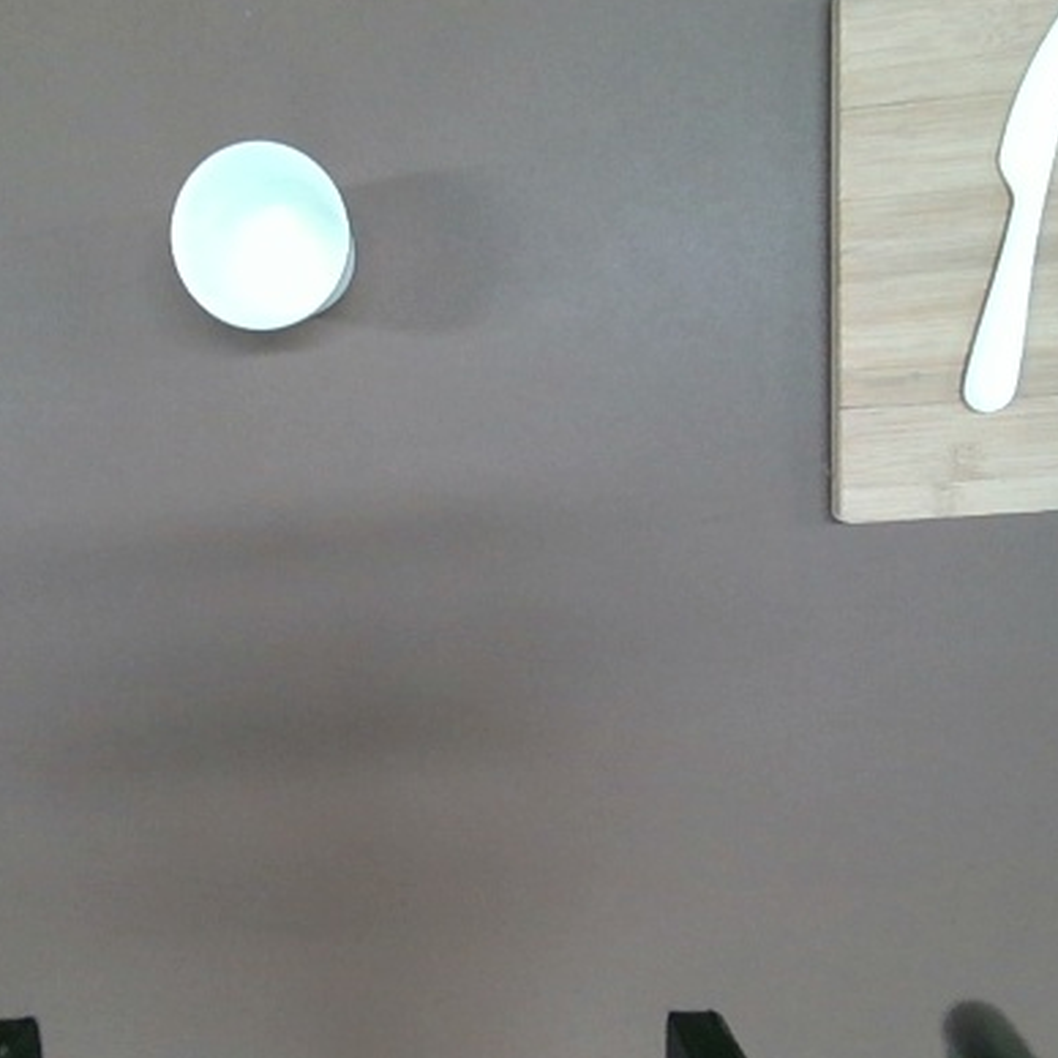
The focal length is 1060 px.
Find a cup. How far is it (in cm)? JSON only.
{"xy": [263, 246], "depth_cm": 48.4}
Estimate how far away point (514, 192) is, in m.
0.505
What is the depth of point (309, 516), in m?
0.555
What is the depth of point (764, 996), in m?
0.589
